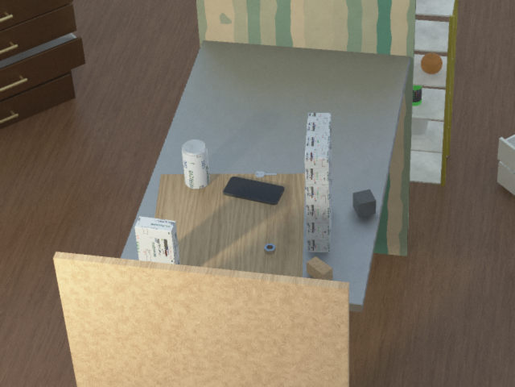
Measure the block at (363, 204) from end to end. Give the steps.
True size ≈ 6.2 cm
Edges: (361, 191), (366, 215)
Size in the image = √((366 − 361)² + (215 − 191)²) = 25 px
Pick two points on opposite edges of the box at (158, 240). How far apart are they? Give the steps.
True size ≈ 10.1 cm
Edges: (136, 238), (177, 242)
Size in the image = √((177 − 136)² + (242 − 238)²) = 41 px
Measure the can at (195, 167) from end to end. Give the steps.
True size ≈ 13.2 cm
Edges: (193, 139), (197, 188)
Size in the image = √((197 − 193)² + (188 − 139)²) = 49 px
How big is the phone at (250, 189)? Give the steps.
True size ≈ 15.0 cm
Edges: (226, 185), (281, 196)
Size in the image = √((281 − 226)² + (196 − 185)²) = 56 px
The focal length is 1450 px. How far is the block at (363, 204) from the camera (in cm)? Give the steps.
Distance from the camera = focal length × true size / size in the image = 1450 × 6.2 / 25 = 359.6 cm
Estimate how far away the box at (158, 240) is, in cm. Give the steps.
Distance from the camera = focal length × true size / size in the image = 1450 × 10.1 / 41 = 357.2 cm
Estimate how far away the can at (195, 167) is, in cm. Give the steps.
Distance from the camera = focal length × true size / size in the image = 1450 × 13.2 / 49 = 390.6 cm
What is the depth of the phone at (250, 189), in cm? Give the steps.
Distance from the camera = focal length × true size / size in the image = 1450 × 15.0 / 56 = 388.4 cm
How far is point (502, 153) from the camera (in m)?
4.873
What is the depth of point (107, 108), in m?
5.416
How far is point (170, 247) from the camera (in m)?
3.474
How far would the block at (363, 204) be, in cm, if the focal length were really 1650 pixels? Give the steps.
Distance from the camera = focal length × true size / size in the image = 1650 × 6.2 / 25 = 409.2 cm
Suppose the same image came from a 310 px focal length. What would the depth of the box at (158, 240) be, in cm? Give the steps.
Distance from the camera = focal length × true size / size in the image = 310 × 10.1 / 41 = 76.4 cm
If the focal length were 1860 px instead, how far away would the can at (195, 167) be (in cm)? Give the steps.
Distance from the camera = focal length × true size / size in the image = 1860 × 13.2 / 49 = 501.1 cm
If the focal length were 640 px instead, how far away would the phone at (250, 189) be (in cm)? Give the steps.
Distance from the camera = focal length × true size / size in the image = 640 × 15.0 / 56 = 171.4 cm
